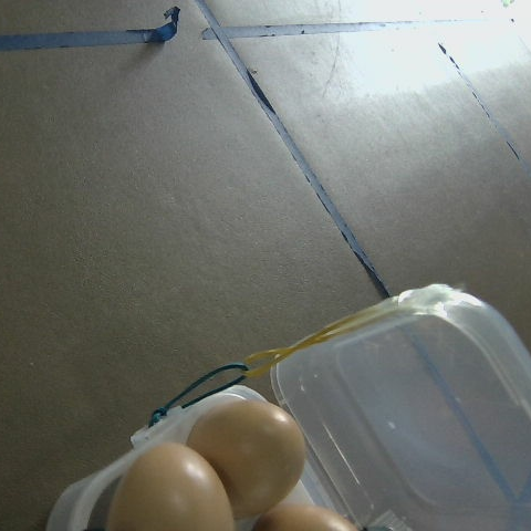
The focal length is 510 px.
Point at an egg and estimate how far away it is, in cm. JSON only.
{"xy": [169, 491], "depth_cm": 15.8}
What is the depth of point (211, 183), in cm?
31.5
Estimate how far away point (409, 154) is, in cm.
47.8
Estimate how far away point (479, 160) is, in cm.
56.3
